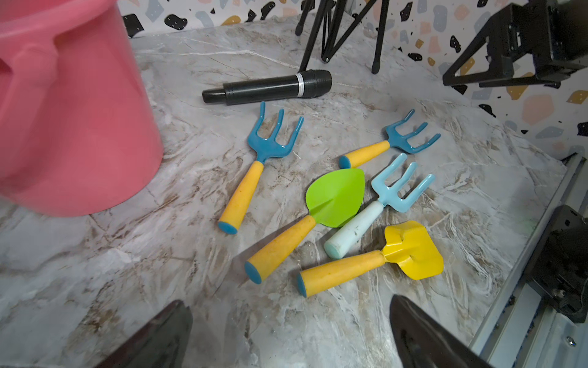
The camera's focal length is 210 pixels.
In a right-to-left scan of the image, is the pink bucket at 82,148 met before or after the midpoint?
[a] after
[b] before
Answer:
a
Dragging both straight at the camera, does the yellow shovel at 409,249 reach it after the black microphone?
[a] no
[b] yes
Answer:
a
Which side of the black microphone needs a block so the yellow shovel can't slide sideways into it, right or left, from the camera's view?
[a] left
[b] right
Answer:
b
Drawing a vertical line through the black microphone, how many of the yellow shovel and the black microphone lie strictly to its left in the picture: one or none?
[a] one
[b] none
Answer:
b
